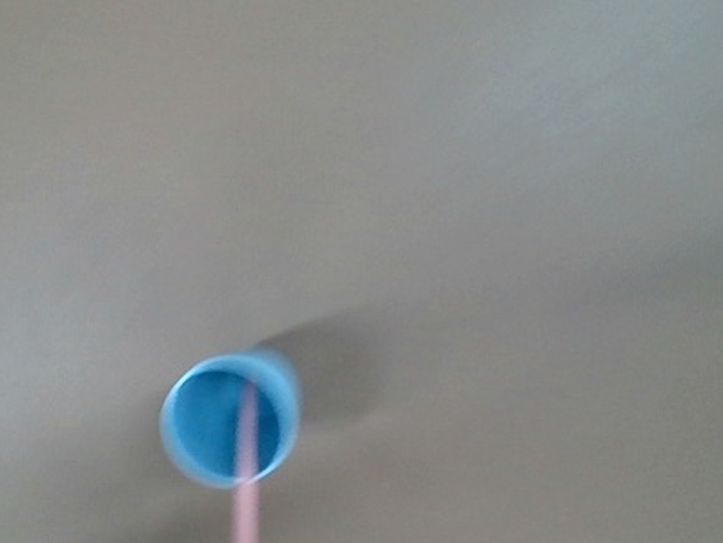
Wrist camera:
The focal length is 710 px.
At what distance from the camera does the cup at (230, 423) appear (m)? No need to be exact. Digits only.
0.48
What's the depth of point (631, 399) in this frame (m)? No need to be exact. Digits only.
0.52
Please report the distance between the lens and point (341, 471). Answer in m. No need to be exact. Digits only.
0.53
